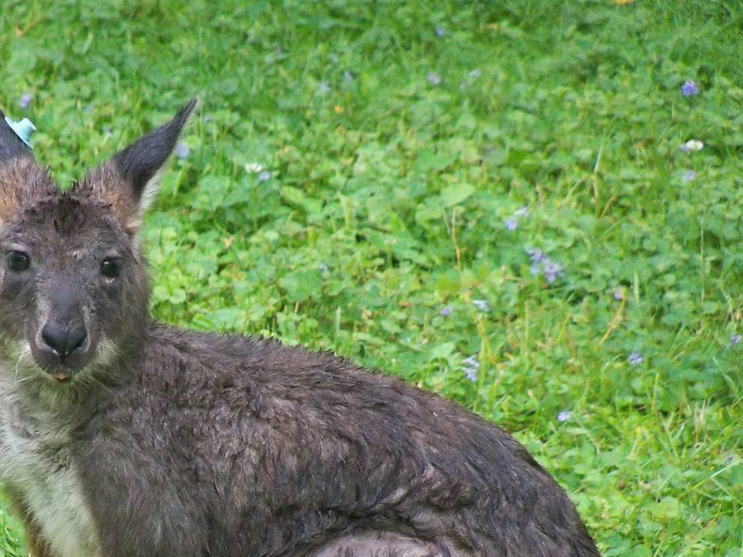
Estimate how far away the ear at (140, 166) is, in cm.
603.0
